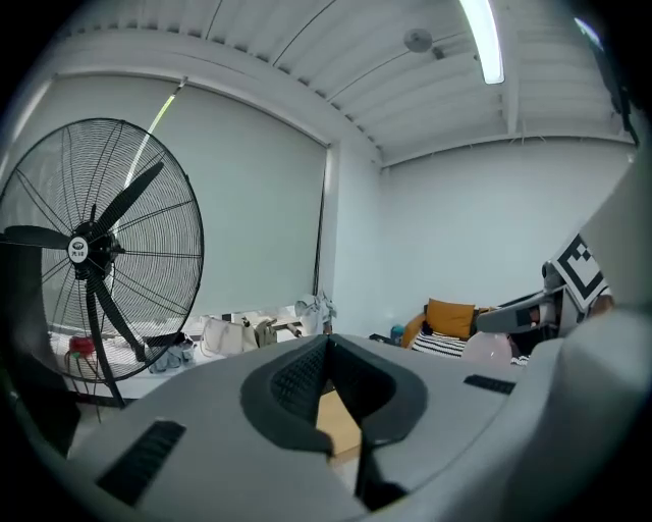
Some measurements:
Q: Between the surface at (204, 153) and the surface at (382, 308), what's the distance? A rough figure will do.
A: 2.6 metres.
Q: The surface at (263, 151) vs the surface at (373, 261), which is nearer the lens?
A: The surface at (263, 151).
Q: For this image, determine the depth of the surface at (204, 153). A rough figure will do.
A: 0.8 metres.
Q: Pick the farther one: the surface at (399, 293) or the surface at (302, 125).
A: The surface at (399, 293).
